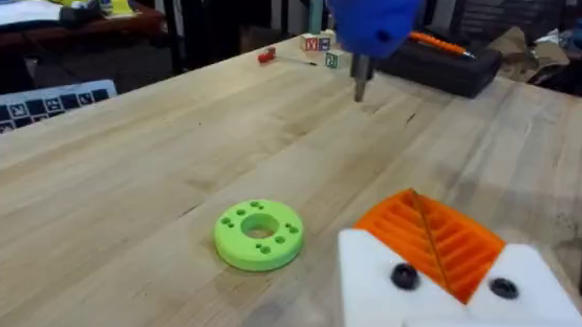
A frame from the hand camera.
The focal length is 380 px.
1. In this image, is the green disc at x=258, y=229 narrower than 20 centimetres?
Yes
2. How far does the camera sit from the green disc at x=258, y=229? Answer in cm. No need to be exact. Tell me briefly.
Measured from the camera, the green disc at x=258, y=229 is 40 centimetres away.
